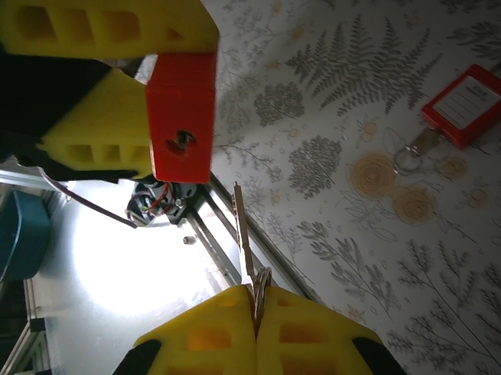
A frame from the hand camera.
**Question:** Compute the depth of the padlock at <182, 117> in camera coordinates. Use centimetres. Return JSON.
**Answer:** {"value_cm": 9.3}

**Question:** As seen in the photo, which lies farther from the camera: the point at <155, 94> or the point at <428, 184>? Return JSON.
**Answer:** {"value": "point at <428, 184>"}

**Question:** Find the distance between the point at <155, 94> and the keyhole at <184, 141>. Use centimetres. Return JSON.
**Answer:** {"value_cm": 1.9}

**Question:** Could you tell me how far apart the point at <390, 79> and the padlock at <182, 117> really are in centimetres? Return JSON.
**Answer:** {"value_cm": 23.6}

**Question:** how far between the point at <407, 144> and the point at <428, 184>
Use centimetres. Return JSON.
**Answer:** {"value_cm": 3.7}

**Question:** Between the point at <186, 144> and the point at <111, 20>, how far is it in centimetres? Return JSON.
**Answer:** {"value_cm": 4.4}

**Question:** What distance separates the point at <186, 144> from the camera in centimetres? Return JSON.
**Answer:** {"value_cm": 10.2}

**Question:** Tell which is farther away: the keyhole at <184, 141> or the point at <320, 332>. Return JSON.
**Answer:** {"value": "keyhole at <184, 141>"}

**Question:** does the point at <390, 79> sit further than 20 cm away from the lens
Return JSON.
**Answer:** {"value": true}

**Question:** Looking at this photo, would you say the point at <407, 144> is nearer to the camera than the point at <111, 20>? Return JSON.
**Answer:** {"value": false}

